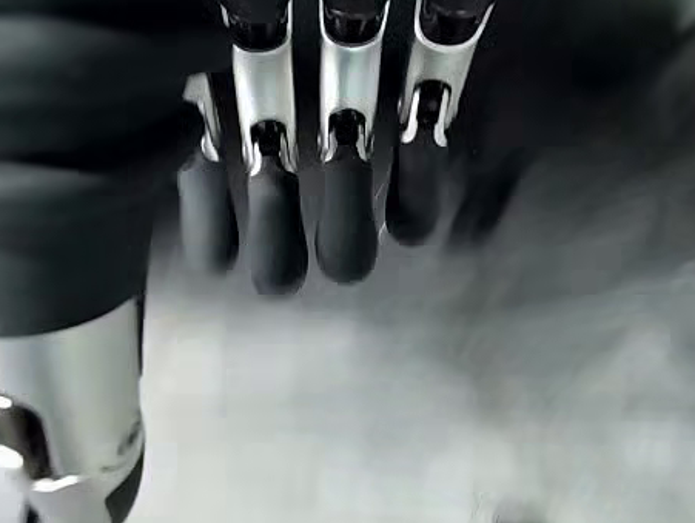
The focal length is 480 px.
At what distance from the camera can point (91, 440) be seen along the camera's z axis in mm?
66

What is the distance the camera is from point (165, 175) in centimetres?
6.2

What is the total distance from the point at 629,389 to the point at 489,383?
148mm

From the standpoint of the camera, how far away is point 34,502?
67mm

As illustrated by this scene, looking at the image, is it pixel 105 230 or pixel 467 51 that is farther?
pixel 467 51

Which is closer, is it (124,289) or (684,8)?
(124,289)

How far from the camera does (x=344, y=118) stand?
0.13 metres

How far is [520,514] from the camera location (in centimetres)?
59.0

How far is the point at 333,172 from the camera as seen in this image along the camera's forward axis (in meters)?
0.13

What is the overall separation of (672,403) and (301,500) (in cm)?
51.1

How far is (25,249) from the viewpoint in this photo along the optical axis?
0.168 feet

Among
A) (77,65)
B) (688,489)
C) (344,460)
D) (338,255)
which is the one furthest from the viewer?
(344,460)

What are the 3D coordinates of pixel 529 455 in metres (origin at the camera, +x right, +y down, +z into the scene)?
(0.208, 0.223, 0.598)

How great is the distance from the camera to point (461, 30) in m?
0.11

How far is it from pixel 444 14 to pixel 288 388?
2.553ft

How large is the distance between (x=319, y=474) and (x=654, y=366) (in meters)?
0.47

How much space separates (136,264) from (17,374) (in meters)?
0.02

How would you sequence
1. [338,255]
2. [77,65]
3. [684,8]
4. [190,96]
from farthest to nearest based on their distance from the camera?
1. [684,8]
2. [338,255]
3. [190,96]
4. [77,65]

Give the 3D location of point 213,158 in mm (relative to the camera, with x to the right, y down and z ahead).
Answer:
(-37, -29, 132)

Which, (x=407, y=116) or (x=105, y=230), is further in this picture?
(x=407, y=116)

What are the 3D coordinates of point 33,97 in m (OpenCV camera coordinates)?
(-0.030, -0.016, 0.044)

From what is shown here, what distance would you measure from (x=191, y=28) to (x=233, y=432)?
91.1 centimetres

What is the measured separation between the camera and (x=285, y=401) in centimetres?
82.7
